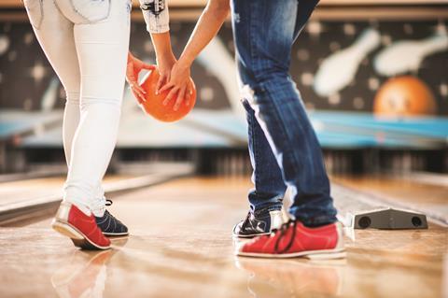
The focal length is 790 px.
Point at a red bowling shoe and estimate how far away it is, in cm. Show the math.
Location: (297, 243)
Edges: (237, 247), (342, 239)
Size in pixels = √((342 - 237)² + (247 - 239)²) = 105 px
True size ≈ 27.5 cm
Depth = focal length · true size / size in pixels = 790 · 27.5 / 105 = 206.9 cm
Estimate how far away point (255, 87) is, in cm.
207.4
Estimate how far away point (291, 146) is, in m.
2.020
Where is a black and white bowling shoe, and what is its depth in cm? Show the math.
Location: (259, 224)
Edges: (232, 233), (283, 218)
Size in pixels = √((283 - 232)² + (233 - 218)²) = 53 px
True size ≈ 16.3 cm
Depth = focal length · true size / size in pixels = 790 · 16.3 / 53 = 243.0 cm
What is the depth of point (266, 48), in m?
2.039
